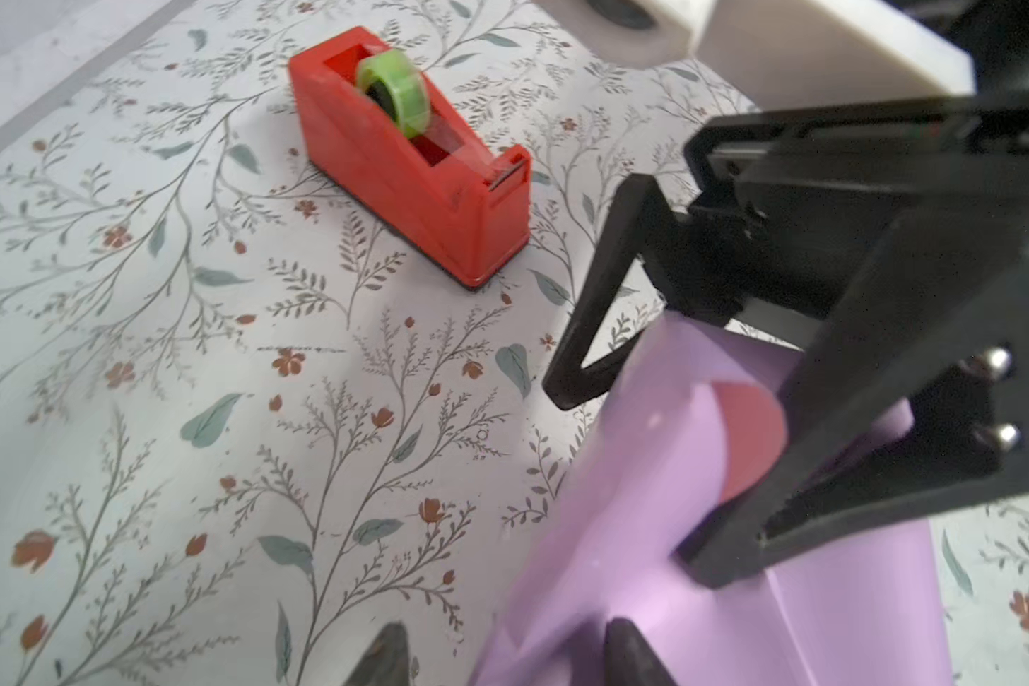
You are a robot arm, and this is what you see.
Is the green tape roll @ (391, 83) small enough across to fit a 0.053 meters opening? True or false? true
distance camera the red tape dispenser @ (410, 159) about 26.1 centimeters
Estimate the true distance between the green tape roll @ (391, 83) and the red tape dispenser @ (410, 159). about 4.0 centimeters
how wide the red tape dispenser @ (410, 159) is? about 7.6 centimeters
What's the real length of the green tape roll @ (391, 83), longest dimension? about 4.7 centimeters
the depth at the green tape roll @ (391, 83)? about 26.1 centimeters
